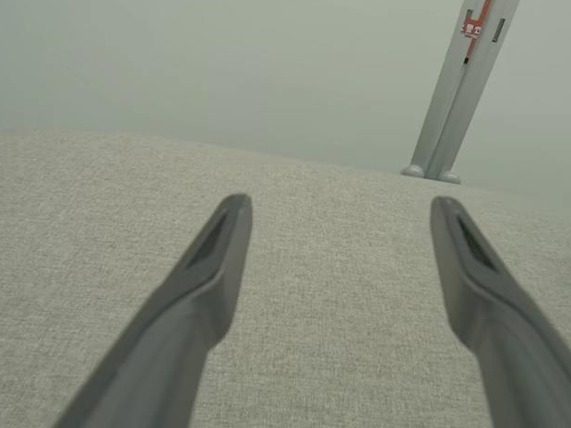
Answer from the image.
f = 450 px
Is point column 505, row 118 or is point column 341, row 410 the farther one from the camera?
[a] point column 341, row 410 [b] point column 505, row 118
b
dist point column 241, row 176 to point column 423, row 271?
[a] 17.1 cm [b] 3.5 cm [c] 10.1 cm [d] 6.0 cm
a
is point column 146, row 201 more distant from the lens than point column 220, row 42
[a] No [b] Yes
a
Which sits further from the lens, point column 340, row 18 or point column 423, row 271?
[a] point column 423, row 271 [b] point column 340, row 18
b
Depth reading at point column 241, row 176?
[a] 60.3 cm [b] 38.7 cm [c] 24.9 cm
b
